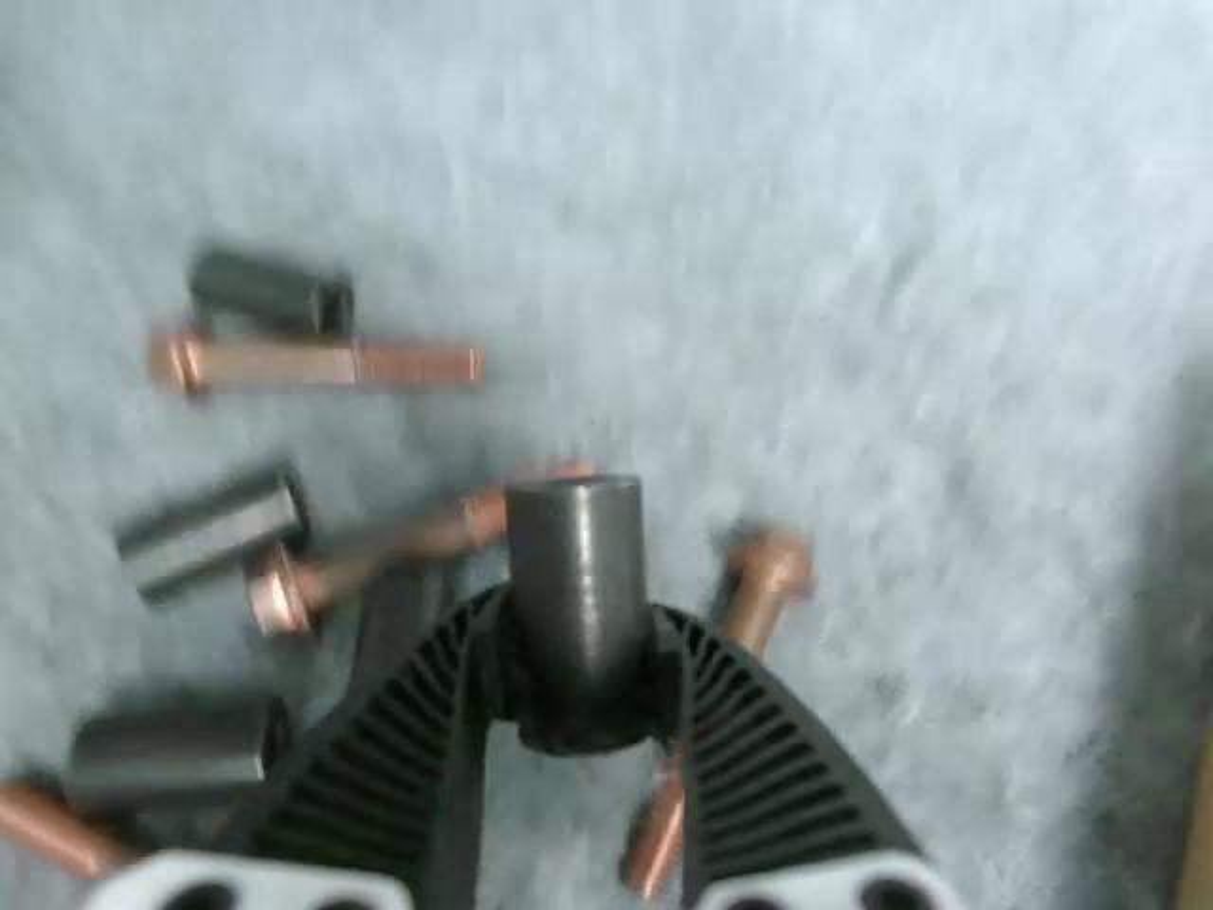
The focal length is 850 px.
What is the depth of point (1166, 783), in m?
0.169
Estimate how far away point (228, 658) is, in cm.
17.0
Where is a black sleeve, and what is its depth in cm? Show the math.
Location: (573, 558)
Edge pixels: (568, 482), (587, 752)
Size in pixels = √((587 - 568)² + (752 - 482)²) = 271 px
Physical size ≈ 3.7 cm
Depth = focal length × physical size / size in pixels = 850 × 3.7 / 271 = 11.6 cm
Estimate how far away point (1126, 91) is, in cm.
26.1
